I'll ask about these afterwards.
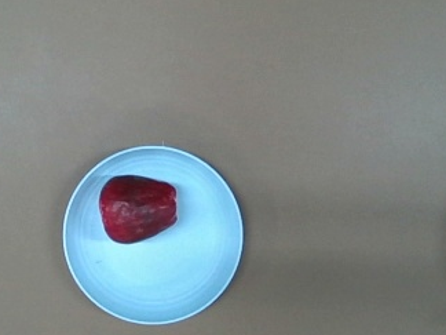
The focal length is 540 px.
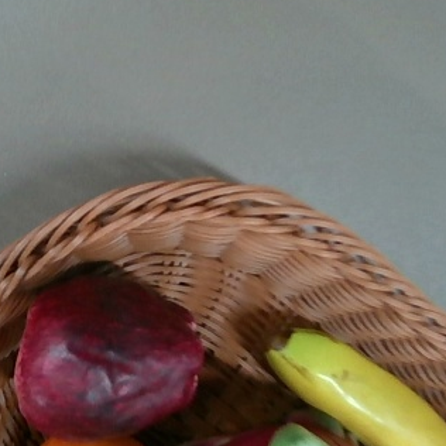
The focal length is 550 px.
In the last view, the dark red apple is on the left.
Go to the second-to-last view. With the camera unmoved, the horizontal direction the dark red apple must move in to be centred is right.
